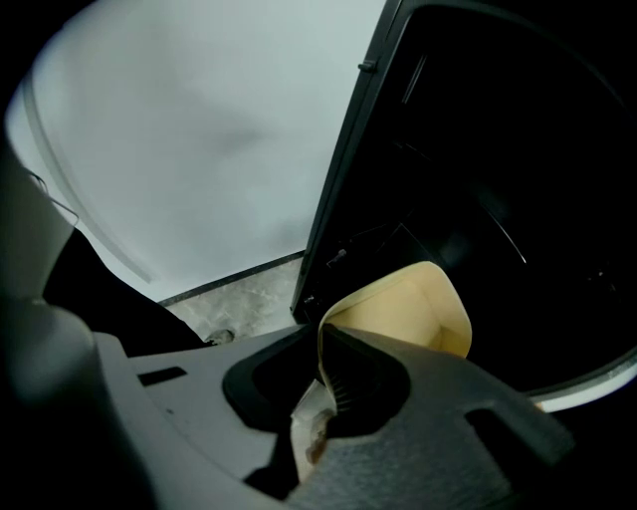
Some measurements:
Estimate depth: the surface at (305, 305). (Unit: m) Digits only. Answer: 0.688
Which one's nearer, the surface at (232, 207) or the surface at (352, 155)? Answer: surface at (352, 155)
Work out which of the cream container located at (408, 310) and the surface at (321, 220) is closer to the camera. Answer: cream container located at (408, 310)
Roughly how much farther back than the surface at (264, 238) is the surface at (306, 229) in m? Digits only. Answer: 0.111
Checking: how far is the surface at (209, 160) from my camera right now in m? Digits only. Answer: 0.330
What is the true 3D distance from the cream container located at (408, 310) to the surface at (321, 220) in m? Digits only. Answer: 0.184
